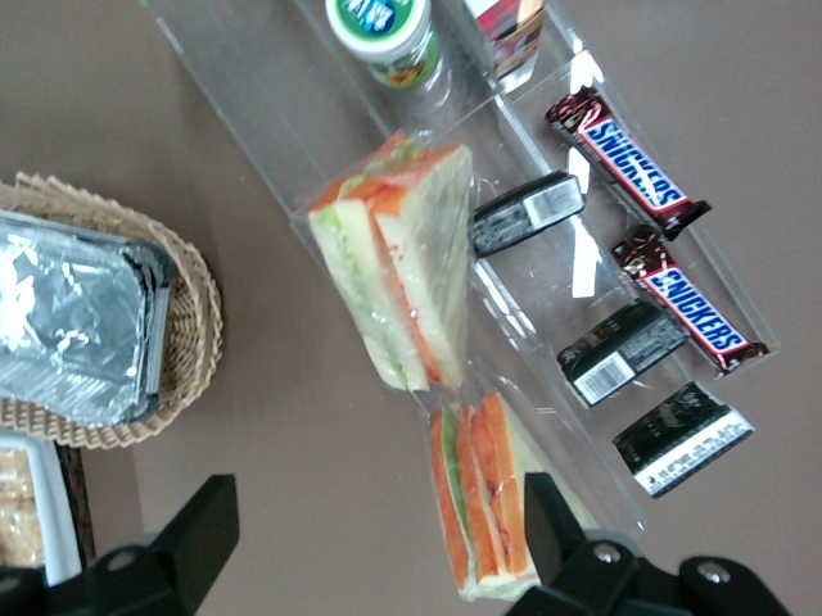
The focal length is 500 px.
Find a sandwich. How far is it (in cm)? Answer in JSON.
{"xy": [389, 223], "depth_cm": 18.7}
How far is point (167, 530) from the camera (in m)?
0.108
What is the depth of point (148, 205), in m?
0.471
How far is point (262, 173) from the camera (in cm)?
44.9
